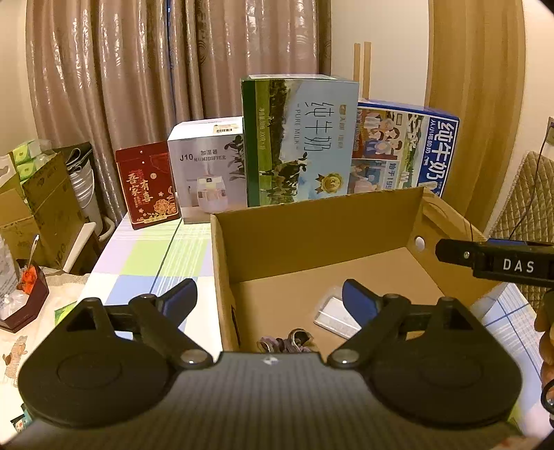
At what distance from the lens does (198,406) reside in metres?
0.043

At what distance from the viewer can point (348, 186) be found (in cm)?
55.4

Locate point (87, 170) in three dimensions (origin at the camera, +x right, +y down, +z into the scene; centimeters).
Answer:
(-101.1, -27.7, 113.7)

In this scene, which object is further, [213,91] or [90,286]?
[213,91]

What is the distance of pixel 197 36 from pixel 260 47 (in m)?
0.339

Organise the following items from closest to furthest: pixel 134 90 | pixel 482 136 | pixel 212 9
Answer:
pixel 482 136 < pixel 212 9 < pixel 134 90

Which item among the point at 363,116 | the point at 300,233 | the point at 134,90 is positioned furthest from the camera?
the point at 134,90

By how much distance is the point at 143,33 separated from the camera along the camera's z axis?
959 mm

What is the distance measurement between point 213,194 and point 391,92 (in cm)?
63.7

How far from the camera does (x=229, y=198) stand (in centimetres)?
49.4

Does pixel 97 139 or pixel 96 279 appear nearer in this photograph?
pixel 96 279

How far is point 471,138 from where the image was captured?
0.593 meters

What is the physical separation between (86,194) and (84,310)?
1455 mm

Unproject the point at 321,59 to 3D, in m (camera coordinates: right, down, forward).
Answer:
(0.269, -0.872, 1.183)

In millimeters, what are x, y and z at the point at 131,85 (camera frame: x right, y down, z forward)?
(-779, -753, 1142)

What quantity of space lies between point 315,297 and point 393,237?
0.176 meters

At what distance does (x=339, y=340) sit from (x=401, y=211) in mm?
225

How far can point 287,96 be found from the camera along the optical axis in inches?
15.41

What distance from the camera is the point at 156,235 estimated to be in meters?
0.488

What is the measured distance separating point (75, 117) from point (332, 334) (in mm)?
1695

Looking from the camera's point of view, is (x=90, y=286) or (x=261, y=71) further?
(x=261, y=71)

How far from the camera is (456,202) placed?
72.4 cm

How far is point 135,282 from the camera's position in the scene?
383 mm
